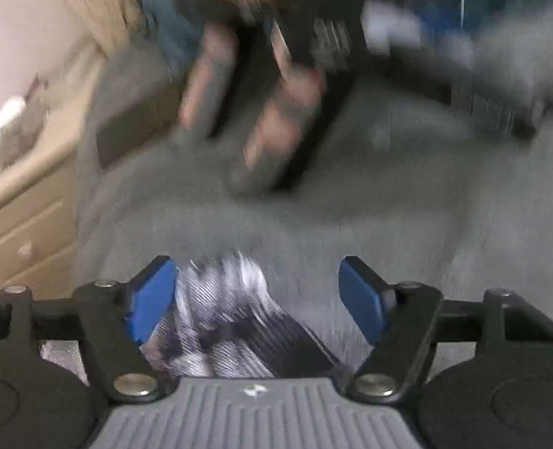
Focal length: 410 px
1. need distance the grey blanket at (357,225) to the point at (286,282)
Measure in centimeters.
Best guess: 5.1 centimeters.
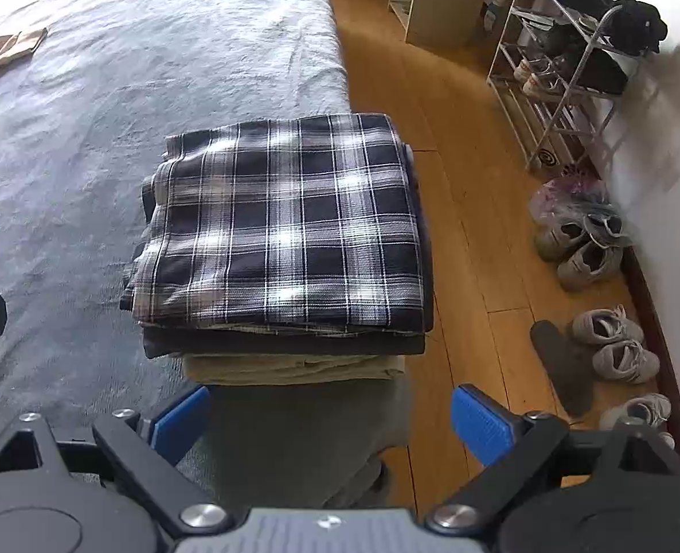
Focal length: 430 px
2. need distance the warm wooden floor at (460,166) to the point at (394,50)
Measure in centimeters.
Best guess: 60.8 centimeters.
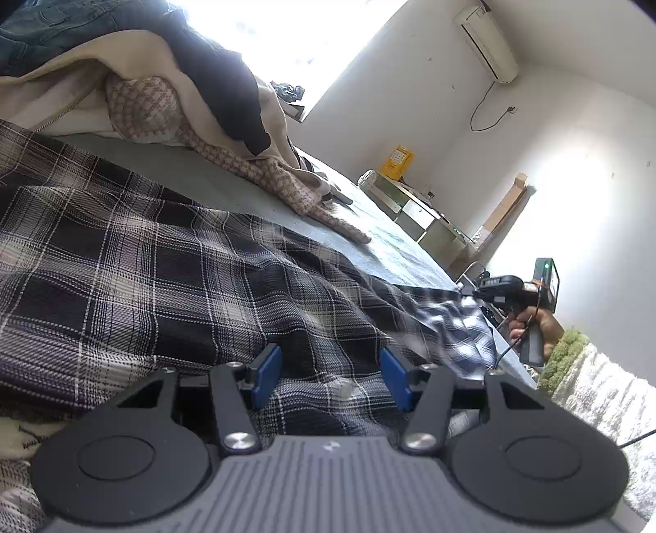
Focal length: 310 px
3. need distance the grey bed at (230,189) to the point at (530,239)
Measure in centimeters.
Best guess: 204.6 centimeters.
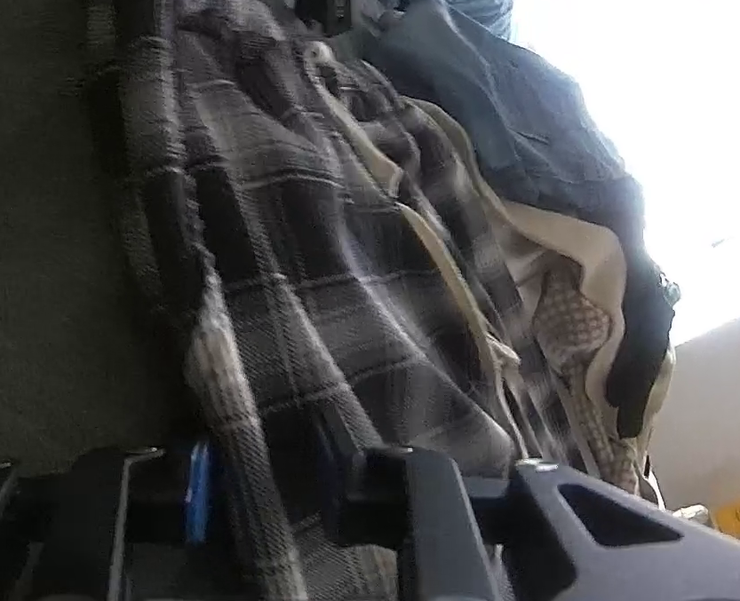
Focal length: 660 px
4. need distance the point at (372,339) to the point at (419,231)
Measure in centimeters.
Best guess: 10.1 centimeters.
